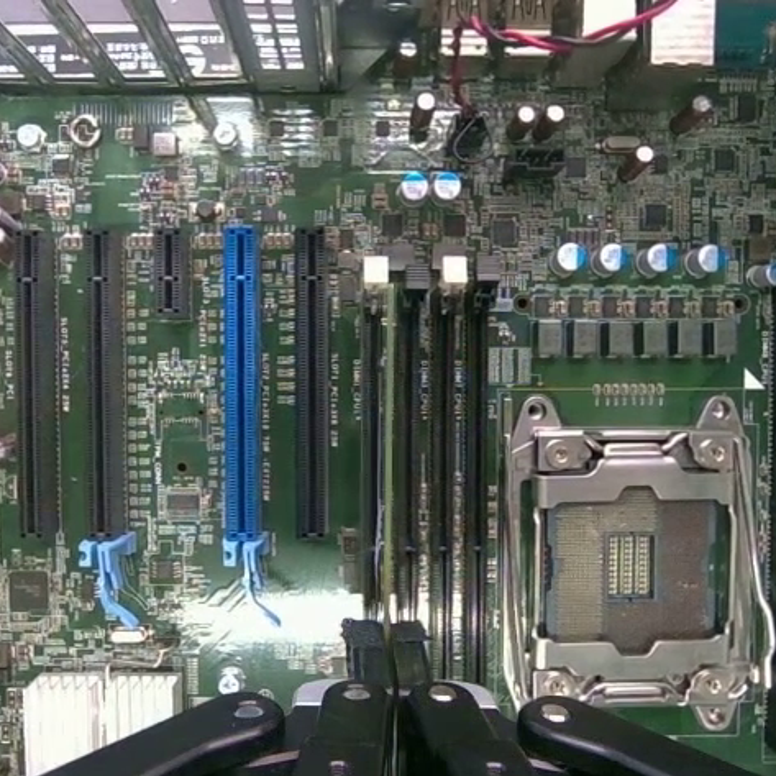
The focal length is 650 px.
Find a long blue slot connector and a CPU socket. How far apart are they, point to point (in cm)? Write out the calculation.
Long blue slot connector: pixel (243, 529), depth ~ 18.9 cm
CPU socket: pixel (643, 611), depth ~ 19.4 cm
Gap across the image ~ 12.3 cm
Depth gap = 19.4 - 18.9 = 0.5 cm
Total distance = sqrt(gap across the image**2 + depth gap**2) = sqrt(12.3**2 + 0.5**2) = 12.3 cm
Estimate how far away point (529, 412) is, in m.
0.196
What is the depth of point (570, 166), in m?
0.194
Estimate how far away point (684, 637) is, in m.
0.195
